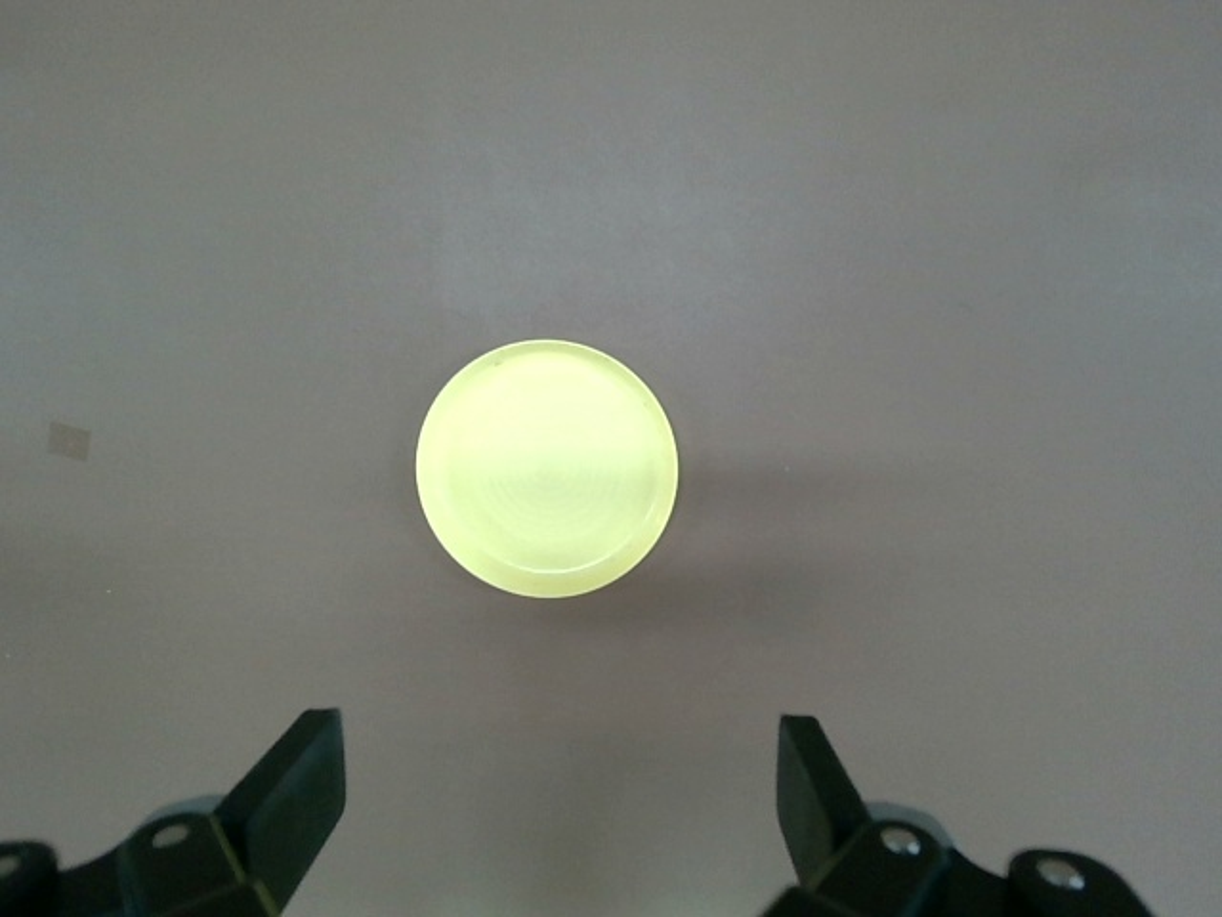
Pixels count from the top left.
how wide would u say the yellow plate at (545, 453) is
About 187mm.
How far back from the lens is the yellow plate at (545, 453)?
About 538mm.
